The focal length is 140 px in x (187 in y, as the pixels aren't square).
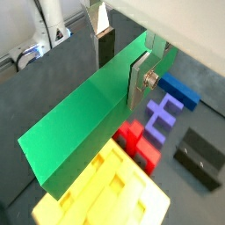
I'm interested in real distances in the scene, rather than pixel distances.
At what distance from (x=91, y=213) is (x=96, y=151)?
0.215 meters

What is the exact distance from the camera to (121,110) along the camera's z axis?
0.153m

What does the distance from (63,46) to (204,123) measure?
20.57 inches

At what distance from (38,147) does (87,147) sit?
0.041 meters

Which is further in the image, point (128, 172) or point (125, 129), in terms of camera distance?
point (125, 129)

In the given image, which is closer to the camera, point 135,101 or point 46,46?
point 135,101

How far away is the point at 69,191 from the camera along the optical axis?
337mm

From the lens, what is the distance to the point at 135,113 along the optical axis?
50.8 cm

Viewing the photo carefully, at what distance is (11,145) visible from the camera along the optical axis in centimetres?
36.1

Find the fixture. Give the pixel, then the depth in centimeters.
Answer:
(201, 159), 41.9 centimeters

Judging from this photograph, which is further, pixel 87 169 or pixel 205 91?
pixel 205 91

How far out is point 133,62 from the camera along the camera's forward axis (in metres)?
0.123

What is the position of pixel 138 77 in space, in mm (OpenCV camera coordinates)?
(25, -24, 122)

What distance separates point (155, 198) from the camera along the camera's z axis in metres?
0.325

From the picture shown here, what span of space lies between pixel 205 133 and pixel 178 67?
0.737 feet

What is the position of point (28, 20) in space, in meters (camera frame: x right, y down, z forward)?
(-0.413, -0.354, 0.692)

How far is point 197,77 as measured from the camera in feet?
1.757

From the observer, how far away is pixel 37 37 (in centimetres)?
55.1
